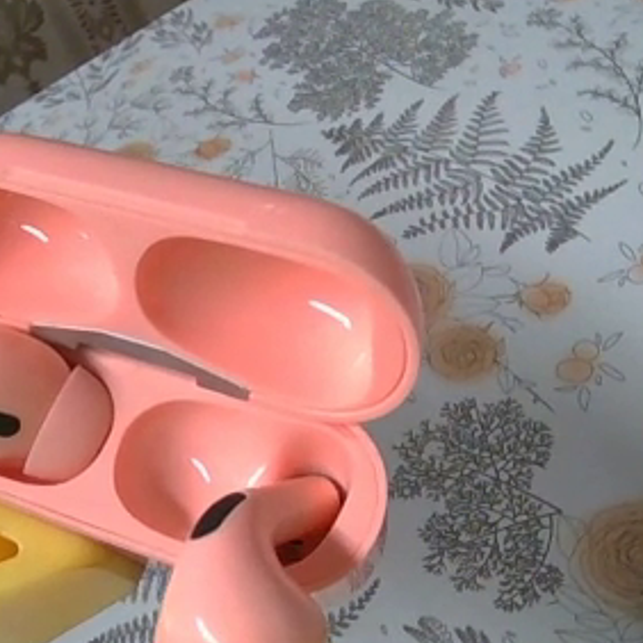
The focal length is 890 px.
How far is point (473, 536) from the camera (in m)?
0.299
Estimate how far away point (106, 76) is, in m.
0.605
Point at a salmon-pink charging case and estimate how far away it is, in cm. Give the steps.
Pixel: (240, 318)
Endpoints: (95, 537), (176, 169)
Apparent size = √((176 − 95)² + (537 − 169)²) = 377 px
Actual size ≈ 4.0 cm
Distance from the camera = focal length × actual size / apparent size = 890 × 4.0 / 377 = 9.4 cm
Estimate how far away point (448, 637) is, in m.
0.281
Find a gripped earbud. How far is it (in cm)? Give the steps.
Pixel: (240, 637)
Endpoints: (170, 582), (310, 597)
Apparent size = √((310 − 170)² + (597 − 582)²) = 141 px
Actual size ≈ 1.3 cm
Distance from the camera = focal length × actual size / apparent size = 890 × 1.3 / 141 = 8.2 cm
